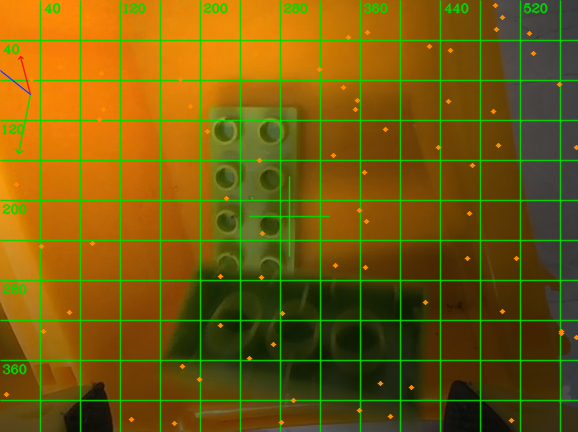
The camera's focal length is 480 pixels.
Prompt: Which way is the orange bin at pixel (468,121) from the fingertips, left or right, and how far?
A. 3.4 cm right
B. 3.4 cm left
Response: A. 3.4 cm right

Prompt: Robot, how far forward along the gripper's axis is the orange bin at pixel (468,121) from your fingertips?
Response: 1.7 cm.

